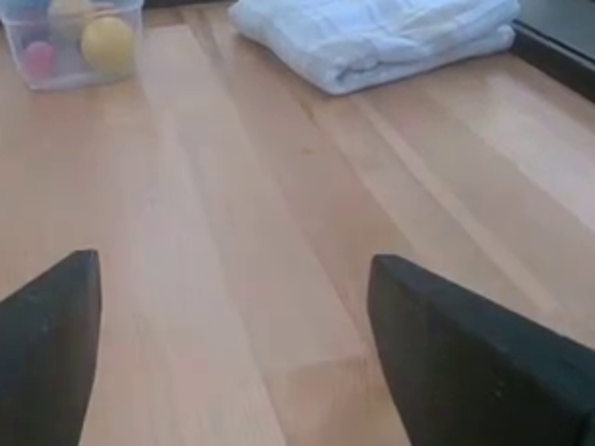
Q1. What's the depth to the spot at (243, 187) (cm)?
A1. 36.9

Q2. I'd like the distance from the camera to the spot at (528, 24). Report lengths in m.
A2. 0.535

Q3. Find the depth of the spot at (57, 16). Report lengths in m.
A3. 0.427

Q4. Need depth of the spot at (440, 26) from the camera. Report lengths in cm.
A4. 48.6

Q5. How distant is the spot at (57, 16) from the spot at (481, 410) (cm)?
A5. 43.3

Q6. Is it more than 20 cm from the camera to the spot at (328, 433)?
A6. yep

